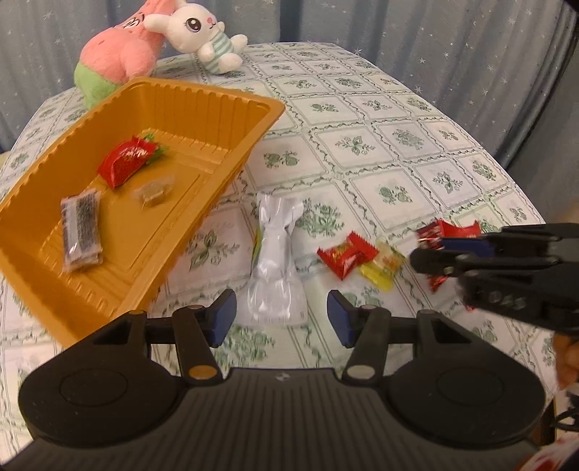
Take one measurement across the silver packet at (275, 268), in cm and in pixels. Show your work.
True span ≈ 10.7 cm
Edges: (271, 325), (282, 195)
Span in pixels = sqrt((282 - 271)^2 + (325 - 195)^2) = 130 px
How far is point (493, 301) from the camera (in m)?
0.107
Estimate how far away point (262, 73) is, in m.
0.432
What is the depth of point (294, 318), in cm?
18.6
